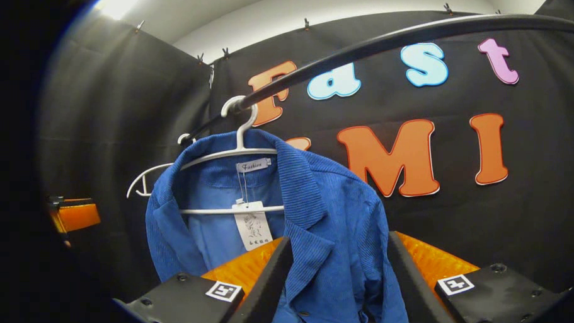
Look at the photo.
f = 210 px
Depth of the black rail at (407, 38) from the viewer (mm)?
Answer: 113
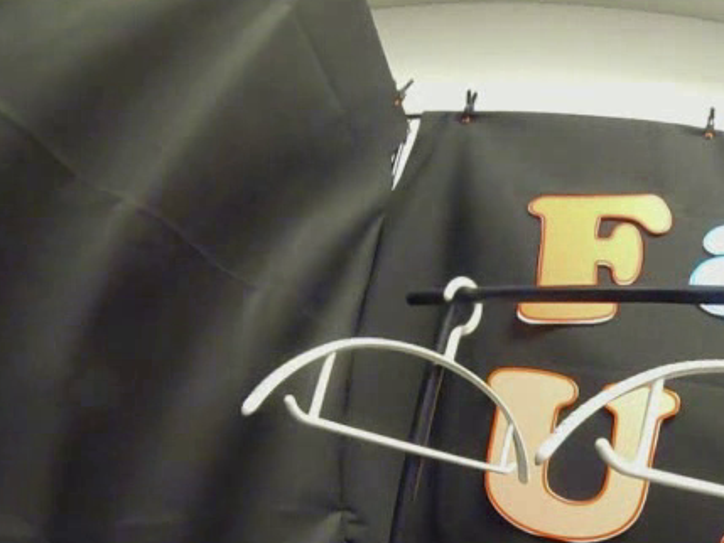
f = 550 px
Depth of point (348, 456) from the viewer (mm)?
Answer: 916
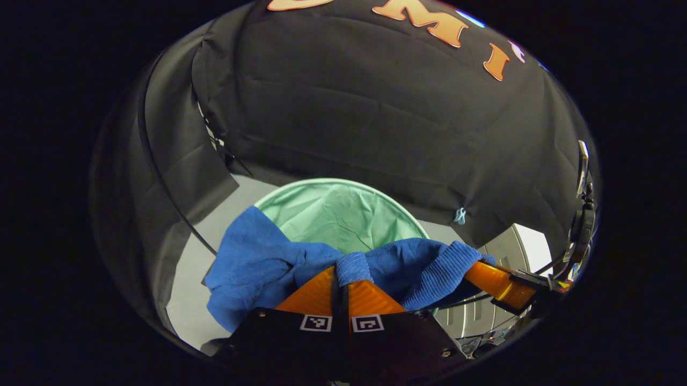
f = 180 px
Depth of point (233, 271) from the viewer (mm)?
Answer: 163
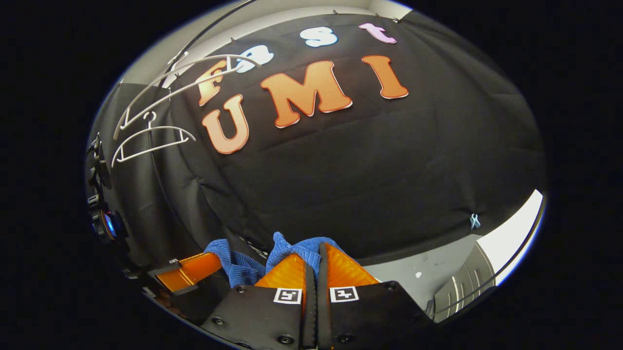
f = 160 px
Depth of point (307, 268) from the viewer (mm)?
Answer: 95
